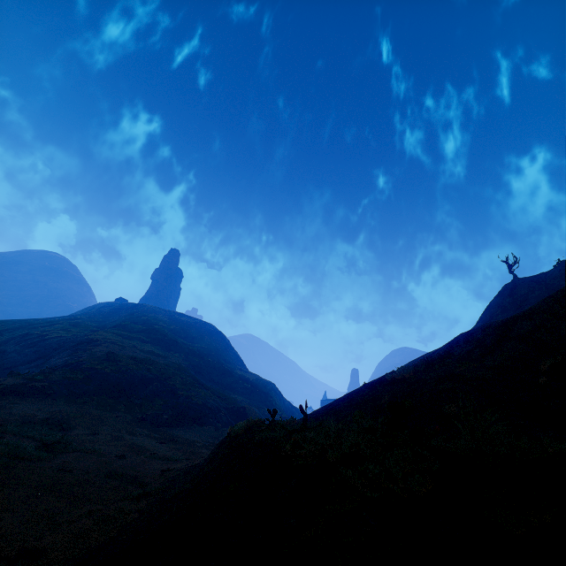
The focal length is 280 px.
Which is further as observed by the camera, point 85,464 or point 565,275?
point 565,275

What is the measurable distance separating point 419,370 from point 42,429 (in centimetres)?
1906

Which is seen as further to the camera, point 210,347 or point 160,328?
point 210,347

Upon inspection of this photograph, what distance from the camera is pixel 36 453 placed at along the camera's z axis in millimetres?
10336

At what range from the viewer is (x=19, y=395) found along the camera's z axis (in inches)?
829

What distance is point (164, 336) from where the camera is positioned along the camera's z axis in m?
59.0

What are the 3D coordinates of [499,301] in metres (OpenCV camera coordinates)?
(24.07, 2.02, 31.50)

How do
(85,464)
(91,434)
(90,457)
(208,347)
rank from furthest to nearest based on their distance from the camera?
(208,347)
(91,434)
(90,457)
(85,464)

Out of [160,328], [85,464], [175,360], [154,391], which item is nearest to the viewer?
[85,464]

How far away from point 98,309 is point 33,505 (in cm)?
8199

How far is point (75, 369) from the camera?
92.3 ft

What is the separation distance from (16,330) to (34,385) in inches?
1595

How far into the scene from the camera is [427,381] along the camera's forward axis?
7422 mm

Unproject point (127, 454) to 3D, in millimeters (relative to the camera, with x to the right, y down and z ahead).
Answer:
(-7464, 8229, 13609)

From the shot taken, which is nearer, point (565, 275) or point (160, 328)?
point (565, 275)

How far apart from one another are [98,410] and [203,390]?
59.2 ft

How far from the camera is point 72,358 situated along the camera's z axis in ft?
104

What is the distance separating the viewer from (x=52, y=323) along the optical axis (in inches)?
2285

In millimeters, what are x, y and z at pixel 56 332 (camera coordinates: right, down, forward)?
(-39201, 8635, 48906)

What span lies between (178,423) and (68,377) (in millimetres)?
10717

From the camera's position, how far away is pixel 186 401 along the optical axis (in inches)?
1239

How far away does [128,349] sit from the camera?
41.8 metres

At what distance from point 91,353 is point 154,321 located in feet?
102
